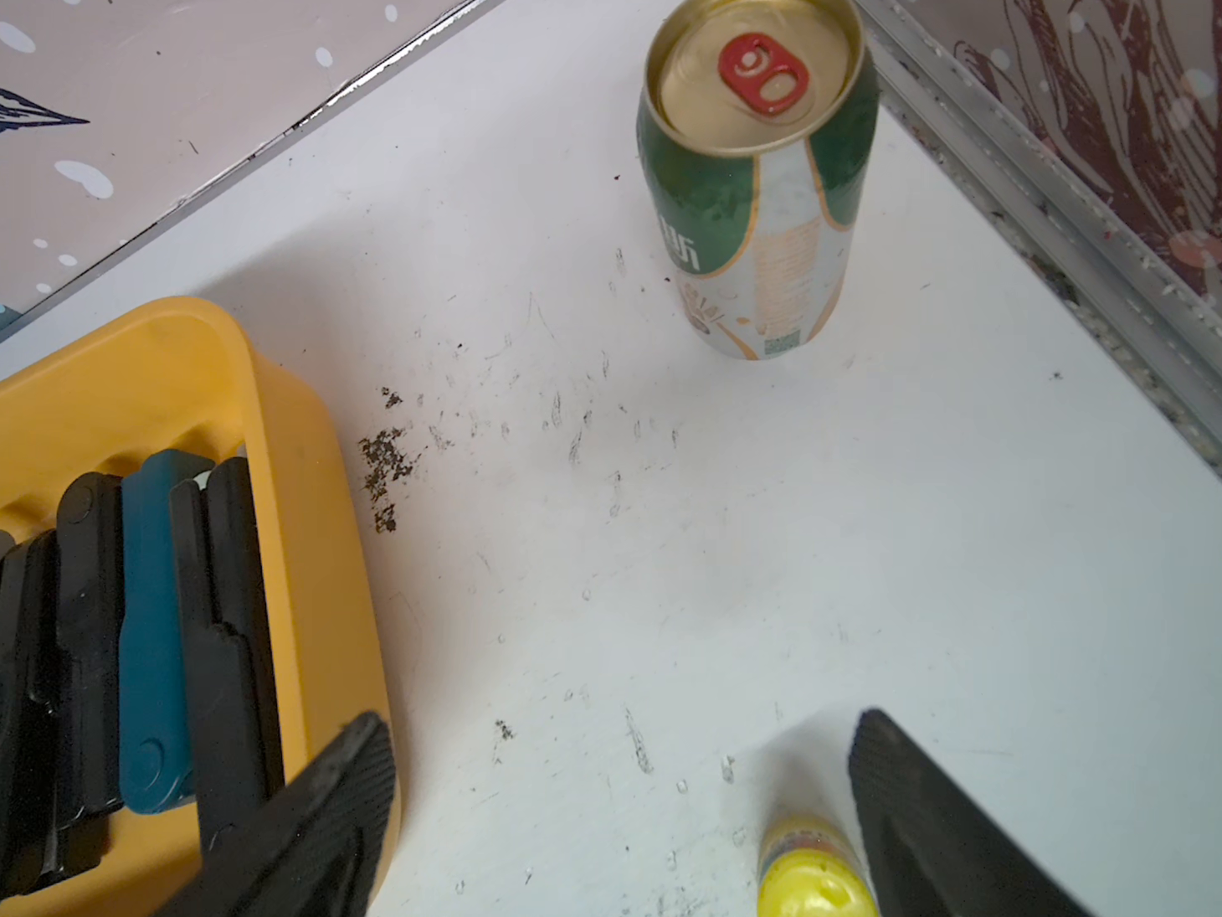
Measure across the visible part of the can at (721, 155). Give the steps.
Real size ≈ 6.0 cm
Endpoints: (638, 142), (863, 179)
Apparent size = sqrt((863 - 638)^2 + (179 - 142)^2) = 228 px
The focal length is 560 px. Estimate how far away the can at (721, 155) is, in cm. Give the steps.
Distance from the camera = focal length * real size / apparent size = 560 * 6.0 / 228 = 14.7 cm
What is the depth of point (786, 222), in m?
0.150
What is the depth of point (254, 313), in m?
0.317
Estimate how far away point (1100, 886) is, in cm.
17.1
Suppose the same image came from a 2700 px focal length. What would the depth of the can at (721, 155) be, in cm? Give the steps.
Distance from the camera = focal length * real size / apparent size = 2700 * 6.0 / 228 = 71.1 cm
